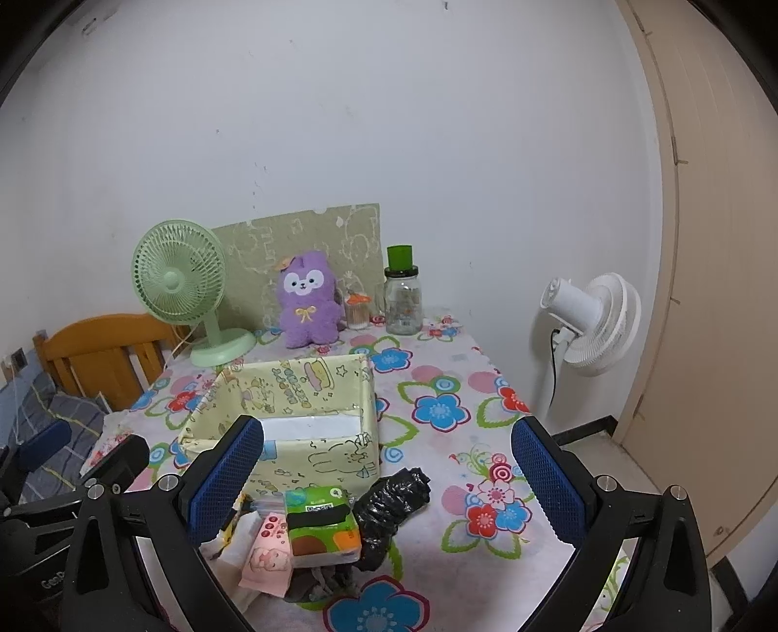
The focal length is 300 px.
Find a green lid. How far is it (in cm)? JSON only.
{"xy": [401, 255], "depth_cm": 57.7}
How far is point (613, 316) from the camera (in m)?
0.554
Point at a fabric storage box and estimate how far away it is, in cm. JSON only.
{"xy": [311, 389], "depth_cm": 37.2}
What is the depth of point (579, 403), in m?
1.027
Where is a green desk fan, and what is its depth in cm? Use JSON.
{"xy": [179, 266], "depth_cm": 44.0}
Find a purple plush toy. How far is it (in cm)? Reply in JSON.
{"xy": [311, 314], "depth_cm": 60.4}
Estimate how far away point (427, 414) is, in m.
0.397
